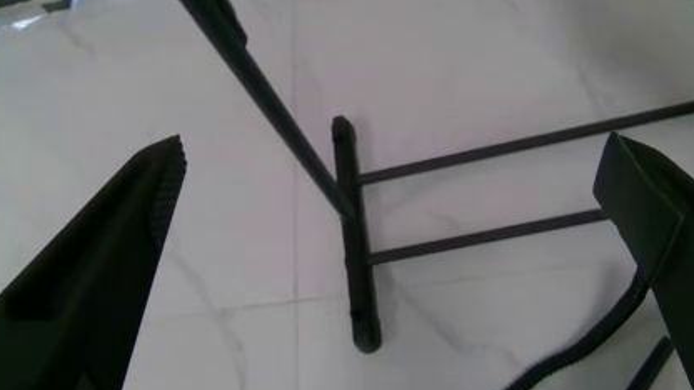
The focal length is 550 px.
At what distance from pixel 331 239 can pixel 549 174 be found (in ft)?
1.18

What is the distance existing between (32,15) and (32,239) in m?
0.67

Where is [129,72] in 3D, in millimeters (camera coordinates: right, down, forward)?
(-482, -272, 1187)

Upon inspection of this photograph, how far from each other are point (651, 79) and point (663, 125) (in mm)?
89

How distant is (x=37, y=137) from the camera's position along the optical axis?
1165 millimetres

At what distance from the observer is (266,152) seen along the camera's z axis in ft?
3.27

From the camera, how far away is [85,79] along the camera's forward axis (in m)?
1.21

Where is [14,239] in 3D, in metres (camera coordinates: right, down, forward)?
(-0.647, 0.086, 1.054)

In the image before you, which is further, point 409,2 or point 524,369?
point 409,2

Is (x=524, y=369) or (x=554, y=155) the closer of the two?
(x=524, y=369)

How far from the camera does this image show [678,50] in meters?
0.87

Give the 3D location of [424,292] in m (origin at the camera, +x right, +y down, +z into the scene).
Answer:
(0.115, 0.144, 0.808)

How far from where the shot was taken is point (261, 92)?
54.3 cm

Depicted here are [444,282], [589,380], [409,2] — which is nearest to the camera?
[589,380]

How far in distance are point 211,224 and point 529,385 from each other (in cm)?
56.9

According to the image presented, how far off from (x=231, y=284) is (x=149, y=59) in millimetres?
594

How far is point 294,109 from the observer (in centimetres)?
102.1

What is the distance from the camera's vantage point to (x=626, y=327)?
721 millimetres

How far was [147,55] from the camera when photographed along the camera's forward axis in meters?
1.19

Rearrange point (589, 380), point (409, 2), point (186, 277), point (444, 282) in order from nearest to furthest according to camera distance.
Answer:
point (589, 380), point (444, 282), point (186, 277), point (409, 2)

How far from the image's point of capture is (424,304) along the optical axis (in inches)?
31.53

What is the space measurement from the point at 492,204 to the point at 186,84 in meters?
0.68

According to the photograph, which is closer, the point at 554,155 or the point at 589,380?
the point at 589,380
